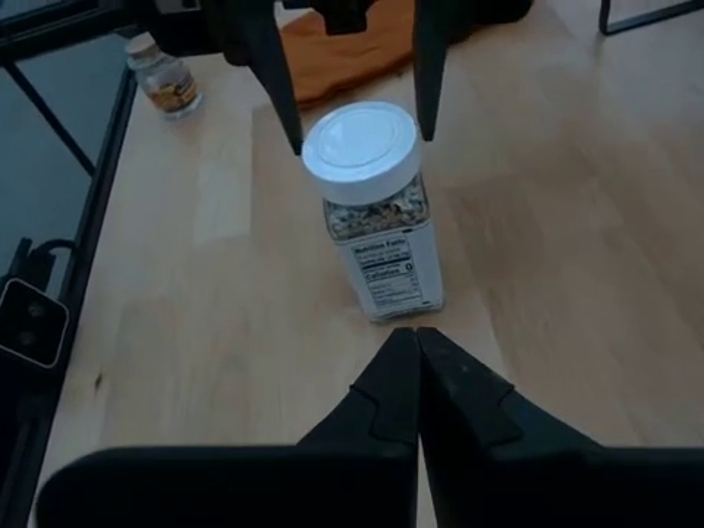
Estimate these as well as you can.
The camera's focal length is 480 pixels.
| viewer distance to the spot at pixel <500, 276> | 10.1 in |
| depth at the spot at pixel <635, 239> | 9.7 in |
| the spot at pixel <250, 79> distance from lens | 16.9 in |
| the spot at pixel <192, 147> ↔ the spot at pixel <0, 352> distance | 8.1 in |
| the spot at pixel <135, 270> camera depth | 12.8 in |
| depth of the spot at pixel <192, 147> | 15.4 in |
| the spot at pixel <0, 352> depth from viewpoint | 10.0 in |
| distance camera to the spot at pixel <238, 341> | 10.8 in |
